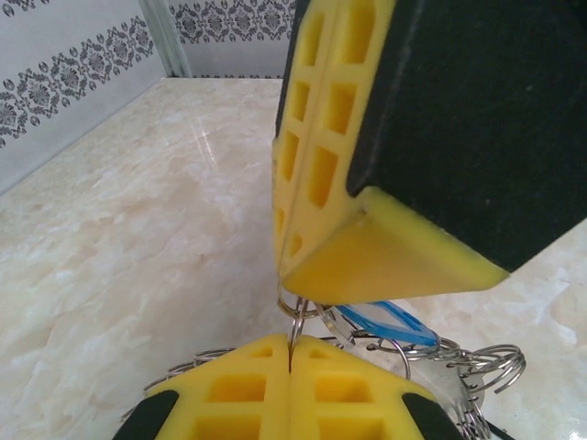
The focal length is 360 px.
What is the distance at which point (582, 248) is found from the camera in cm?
27.2

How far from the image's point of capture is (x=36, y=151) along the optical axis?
54.4cm

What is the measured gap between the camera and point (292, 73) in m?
0.081

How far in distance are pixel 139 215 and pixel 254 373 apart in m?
0.359

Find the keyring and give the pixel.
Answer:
(297, 315)

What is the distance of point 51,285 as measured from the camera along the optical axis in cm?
33.8

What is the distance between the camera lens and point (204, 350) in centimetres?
26.4

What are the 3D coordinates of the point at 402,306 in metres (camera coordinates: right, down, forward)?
(0.084, 0.061, 0.263)

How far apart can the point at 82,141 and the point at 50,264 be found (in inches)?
10.53

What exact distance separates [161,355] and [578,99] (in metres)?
0.279

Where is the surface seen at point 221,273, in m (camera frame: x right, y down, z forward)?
(-0.057, 0.044, 0.315)

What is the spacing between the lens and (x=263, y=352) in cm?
8.2

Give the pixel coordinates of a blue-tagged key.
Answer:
[384, 321]

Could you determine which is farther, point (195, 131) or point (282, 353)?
point (195, 131)

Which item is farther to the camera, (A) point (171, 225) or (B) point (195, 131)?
(B) point (195, 131)

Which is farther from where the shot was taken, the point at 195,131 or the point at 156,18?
the point at 156,18

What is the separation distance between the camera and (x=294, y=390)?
0.065 metres

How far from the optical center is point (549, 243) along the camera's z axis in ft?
0.199
